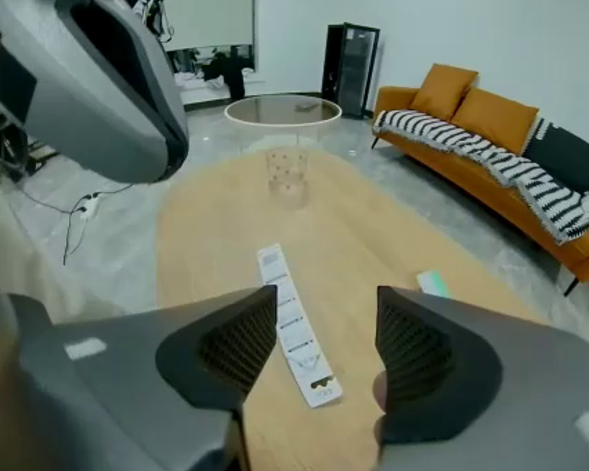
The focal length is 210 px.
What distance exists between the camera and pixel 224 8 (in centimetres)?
168.0

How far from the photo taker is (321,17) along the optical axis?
74.96 inches

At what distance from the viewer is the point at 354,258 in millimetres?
352

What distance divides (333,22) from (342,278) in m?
3.271

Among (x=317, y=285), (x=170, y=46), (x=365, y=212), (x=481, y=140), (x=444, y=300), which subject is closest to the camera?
(x=444, y=300)

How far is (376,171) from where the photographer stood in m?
1.359

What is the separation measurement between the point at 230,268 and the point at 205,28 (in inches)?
124.53

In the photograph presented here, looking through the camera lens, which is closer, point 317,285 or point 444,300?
point 444,300

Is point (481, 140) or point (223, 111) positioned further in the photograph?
point (223, 111)

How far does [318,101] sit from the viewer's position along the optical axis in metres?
1.059

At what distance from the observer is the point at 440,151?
3.174 ft

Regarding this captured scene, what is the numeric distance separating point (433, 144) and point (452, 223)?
1.597 ft

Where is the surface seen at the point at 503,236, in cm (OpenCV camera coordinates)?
(120.9, 7.4, 89.1)

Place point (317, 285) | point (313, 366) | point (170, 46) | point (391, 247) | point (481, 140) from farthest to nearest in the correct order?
point (170, 46) > point (481, 140) > point (391, 247) > point (317, 285) > point (313, 366)

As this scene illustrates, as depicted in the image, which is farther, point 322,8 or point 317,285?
point 322,8

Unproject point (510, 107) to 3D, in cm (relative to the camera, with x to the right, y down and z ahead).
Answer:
(138.6, -76.3, 75.2)

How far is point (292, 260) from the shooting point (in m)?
0.357

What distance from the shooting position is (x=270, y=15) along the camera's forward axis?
1.839 m

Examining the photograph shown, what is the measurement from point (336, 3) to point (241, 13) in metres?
1.278

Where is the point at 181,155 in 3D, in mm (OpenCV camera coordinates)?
(-47, -30, 77)

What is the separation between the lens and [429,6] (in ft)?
2.878

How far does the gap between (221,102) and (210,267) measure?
117.81 inches

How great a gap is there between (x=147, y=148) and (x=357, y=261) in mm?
333
